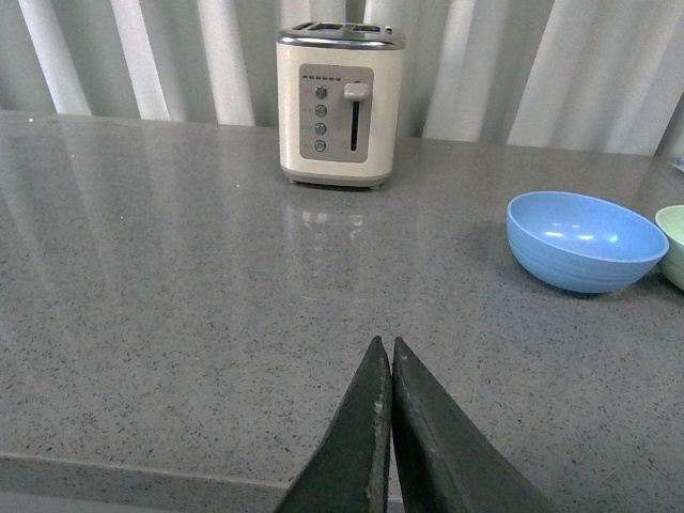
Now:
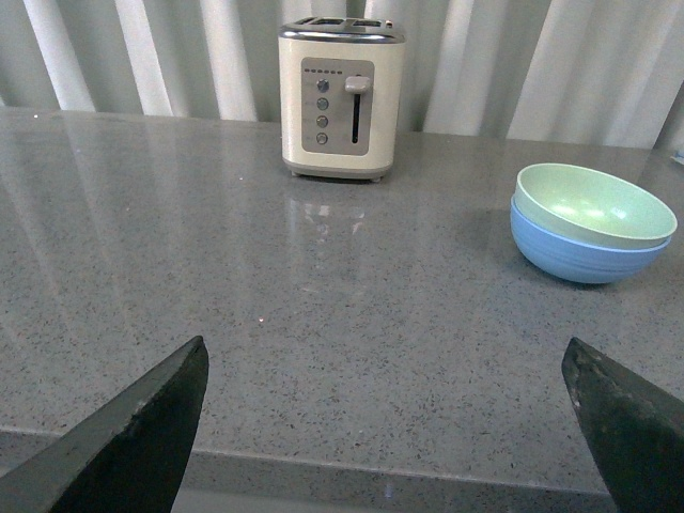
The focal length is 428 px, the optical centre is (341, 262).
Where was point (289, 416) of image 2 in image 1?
[283, 438]
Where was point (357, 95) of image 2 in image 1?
[356, 102]
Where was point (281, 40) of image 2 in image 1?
[279, 46]
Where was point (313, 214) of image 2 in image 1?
[311, 222]
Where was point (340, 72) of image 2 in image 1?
[338, 78]
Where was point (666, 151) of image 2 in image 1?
[667, 158]
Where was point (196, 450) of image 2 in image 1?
[186, 475]
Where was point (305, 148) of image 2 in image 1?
[303, 155]
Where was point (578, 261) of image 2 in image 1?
[581, 274]
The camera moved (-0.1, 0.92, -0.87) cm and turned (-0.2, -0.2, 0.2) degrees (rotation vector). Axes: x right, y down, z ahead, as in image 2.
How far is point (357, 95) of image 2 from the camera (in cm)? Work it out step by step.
Same point in image 1: (356, 102)
Lens distortion: small
With the camera's turn undone = (356, 102) rotated by (0.2, 0.2, -0.2) degrees = (357, 100)
Disparity in y = 100 - 95 = 5 px, too small to triangulate
Depth by eye ≈ 49.7 cm
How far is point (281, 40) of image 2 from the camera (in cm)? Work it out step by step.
Same point in image 1: (279, 46)
Lens distortion: small
With the camera's turn undone = (279, 46) rotated by (0.2, 0.2, -0.2) degrees = (280, 44)
Disparity in y = 44 - 40 = 4 px, too small to triangulate
Depth by eye ≈ 48.8 cm
